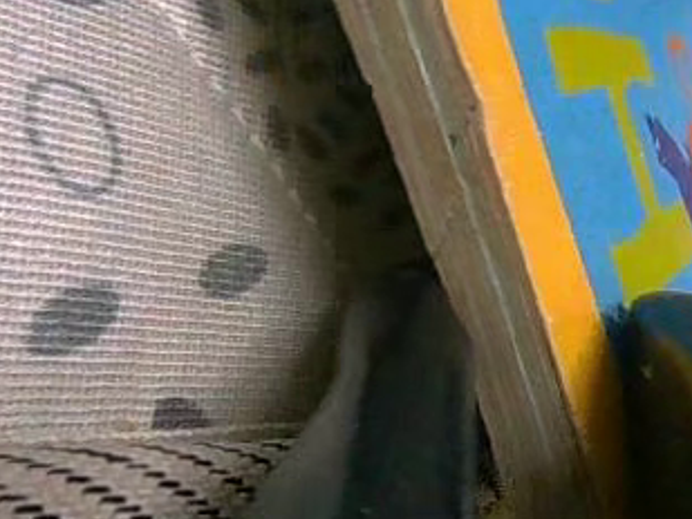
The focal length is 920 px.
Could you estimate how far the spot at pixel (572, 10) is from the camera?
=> 122 mm.
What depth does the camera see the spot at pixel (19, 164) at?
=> 82 mm.
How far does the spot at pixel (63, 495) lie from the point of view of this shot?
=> 80 mm.
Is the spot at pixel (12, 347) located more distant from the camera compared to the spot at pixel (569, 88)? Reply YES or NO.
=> NO.
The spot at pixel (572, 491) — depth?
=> 88 mm.
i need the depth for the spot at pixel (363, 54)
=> 92 mm.
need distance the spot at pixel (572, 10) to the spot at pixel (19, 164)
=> 75 mm.
